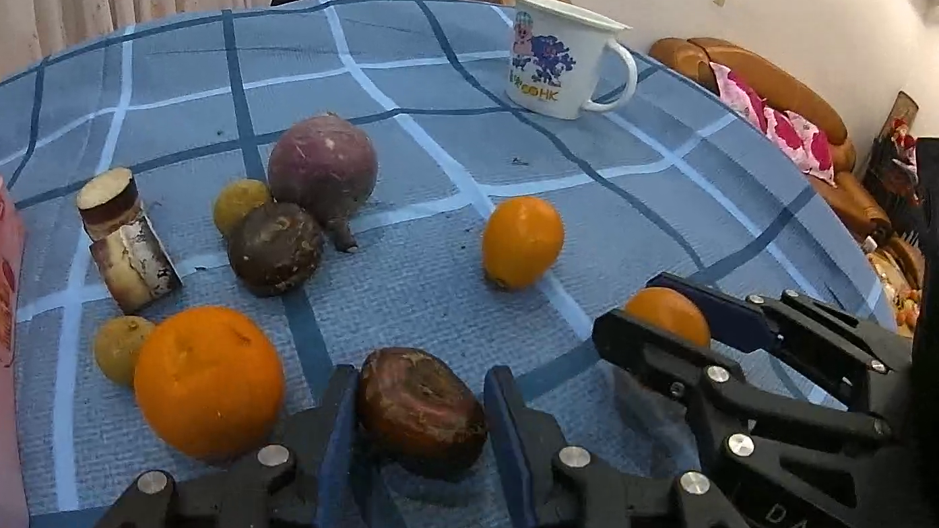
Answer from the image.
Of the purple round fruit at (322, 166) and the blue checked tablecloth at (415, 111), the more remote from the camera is the blue checked tablecloth.
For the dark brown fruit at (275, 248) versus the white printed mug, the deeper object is the white printed mug.
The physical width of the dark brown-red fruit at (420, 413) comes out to four centimetres.
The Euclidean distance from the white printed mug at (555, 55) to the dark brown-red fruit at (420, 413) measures twenty-nine centimetres.
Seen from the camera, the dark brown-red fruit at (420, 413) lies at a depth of ten centimetres.
